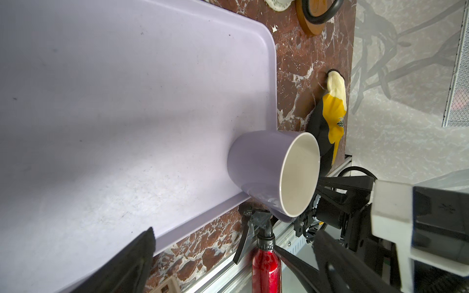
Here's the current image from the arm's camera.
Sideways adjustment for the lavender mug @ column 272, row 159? Right: 1.6 inches.
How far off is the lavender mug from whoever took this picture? Approx. 6.4 inches.
